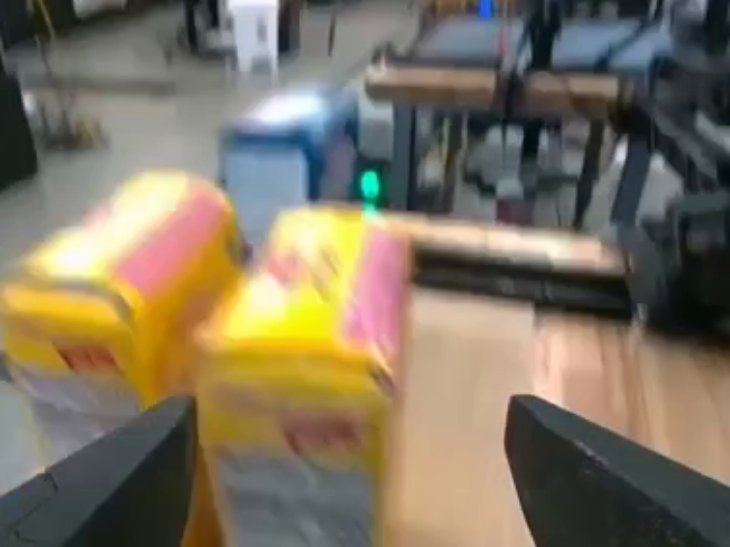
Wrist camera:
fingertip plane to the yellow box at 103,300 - 42 mm
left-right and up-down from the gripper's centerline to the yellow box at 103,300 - left 57 mm, up 9 mm
